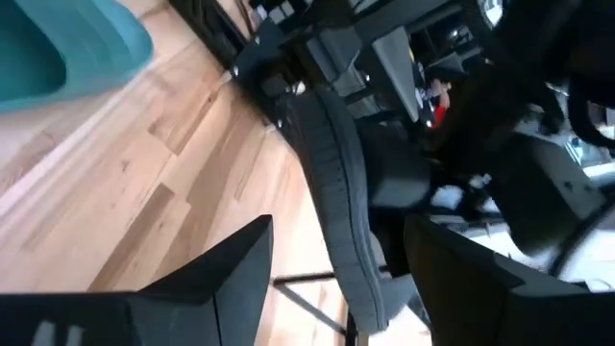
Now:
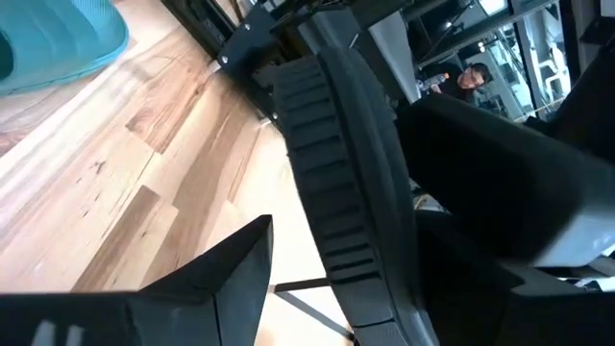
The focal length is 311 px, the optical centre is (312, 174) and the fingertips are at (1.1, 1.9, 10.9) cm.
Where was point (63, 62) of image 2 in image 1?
[101, 75]
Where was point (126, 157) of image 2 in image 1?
[147, 157]
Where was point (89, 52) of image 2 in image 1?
[122, 66]
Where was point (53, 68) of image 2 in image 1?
[93, 80]
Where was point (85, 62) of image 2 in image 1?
[117, 74]
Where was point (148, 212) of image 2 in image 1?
[164, 207]
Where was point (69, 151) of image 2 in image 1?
[101, 151]
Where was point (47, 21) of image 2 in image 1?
[93, 42]
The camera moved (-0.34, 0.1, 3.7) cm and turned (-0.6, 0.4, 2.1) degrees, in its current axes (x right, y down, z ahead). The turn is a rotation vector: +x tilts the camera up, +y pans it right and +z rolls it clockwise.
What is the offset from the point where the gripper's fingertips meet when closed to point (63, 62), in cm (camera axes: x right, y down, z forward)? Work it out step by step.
Same point in image 1: (101, 75)
Lens distortion: small
Without the rotation = (101, 75) rotated by (0.6, -0.4, -2.1) degrees = (94, 79)
Disparity in x = 94 − 63 = 31 px
Pixels from centre = 94 − 312 = -218 px
Depth = (focal length × move right − pixels from centre × move ahead) / disparity = (311 × (-0.34) − (-218) × 3.7) / 31 = (-105.74 − (-806.6)) / 31 = 700.86 / 31 = 22.6 cm
Right of the camera ≈ -18.3 cm
Down from the camera ≈ -8.2 cm
From the fingertips = (right, down, depth) − fingertips = (-18.3, -8.2, 22.6) − (1.1, 1.9, 10.9) = (-19.4, -10.1, 11.7) cm
Between the fingers? no
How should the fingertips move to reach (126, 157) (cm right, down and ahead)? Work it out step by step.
Same point in image 1: (147, 157)
Lens distortion: small
Without the rotation = (147, 157) rotated by (0.6, -0.4, -2.1) degrees = (144, 160)
Disparity in x = 144 − 126 = 18 px
Pixels from centre = 144 − 312 = -168 px
Depth = (focal length × move right − pixels from centre × move ahead) / disparity = (311 × (-0.34) − (-168) × 3.7) / 18 = (-105.74 − (-621.6)) / 18 = 515.86 / 18 = 28.7 cm
Right of the camera ≈ -17.4 cm
Down from the camera ≈ -1.6 cm
From the fingertips = (right, down, depth) − fingertips = (-17.4, -1.6, 28.7) − (1.1, 1.9, 10.9) = (-18.5, -3.5, 17.8) cm
Between the fingers? no
